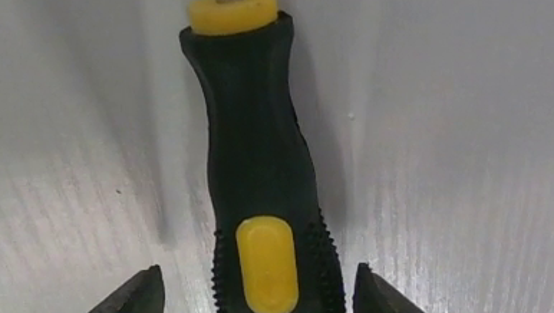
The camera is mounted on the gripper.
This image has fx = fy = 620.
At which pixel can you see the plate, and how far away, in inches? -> I can't tell, because I don't see any plate.
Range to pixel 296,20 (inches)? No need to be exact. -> Roughly 5 inches.
